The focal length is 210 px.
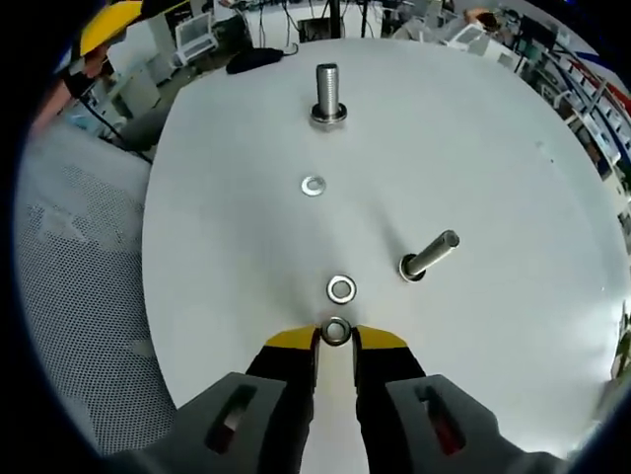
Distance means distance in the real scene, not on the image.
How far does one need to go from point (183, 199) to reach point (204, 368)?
154 mm

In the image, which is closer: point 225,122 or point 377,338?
point 377,338

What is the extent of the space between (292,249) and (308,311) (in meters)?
0.045

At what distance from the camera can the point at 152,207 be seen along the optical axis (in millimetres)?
167

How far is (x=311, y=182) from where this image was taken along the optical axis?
0.546ft

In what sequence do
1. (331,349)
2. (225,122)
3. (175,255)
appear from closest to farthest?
(331,349)
(175,255)
(225,122)

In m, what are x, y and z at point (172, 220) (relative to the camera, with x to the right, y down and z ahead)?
(-0.152, -0.014, 0.159)

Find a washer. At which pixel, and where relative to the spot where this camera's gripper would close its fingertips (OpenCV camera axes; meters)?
(335, 332), offset (-0.008, 0.005, -0.007)

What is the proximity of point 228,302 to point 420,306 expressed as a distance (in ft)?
0.443

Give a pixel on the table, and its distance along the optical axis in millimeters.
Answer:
(237, 228), 153 millimeters

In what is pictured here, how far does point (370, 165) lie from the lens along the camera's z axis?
0.564ft

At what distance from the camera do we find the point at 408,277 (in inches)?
5.13

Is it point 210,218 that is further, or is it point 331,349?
point 210,218

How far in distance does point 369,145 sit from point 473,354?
0.658 feet

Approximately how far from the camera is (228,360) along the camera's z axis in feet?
0.380

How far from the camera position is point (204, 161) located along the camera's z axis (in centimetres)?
18.4

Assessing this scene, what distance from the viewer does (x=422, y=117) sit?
0.202 metres

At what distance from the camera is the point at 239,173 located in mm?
174

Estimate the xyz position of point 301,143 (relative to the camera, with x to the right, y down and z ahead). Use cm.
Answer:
(-2.7, -8.7, 18.5)
